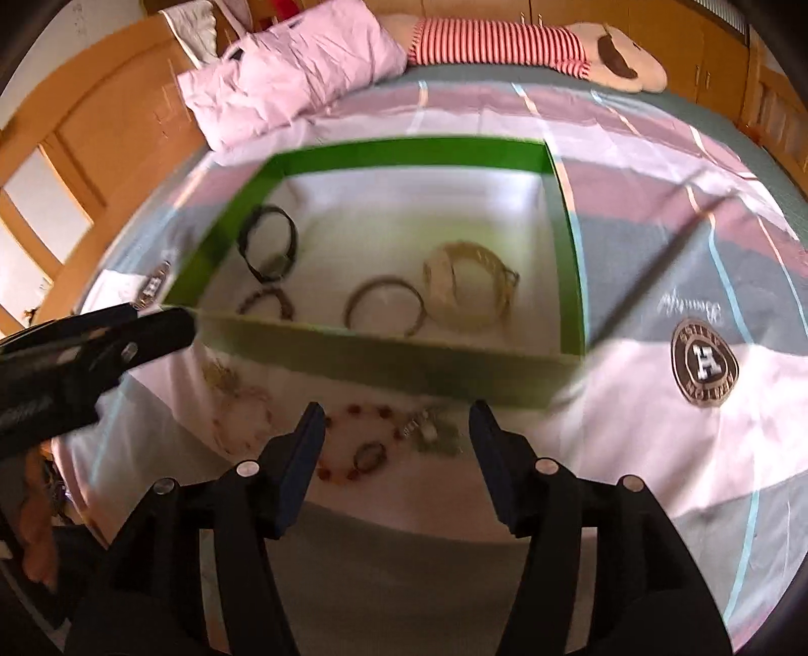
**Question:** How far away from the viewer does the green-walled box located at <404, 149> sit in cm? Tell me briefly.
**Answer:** 25.0 centimeters.

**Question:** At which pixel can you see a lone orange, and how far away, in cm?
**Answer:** I can't tell, because I don't see any lone orange.

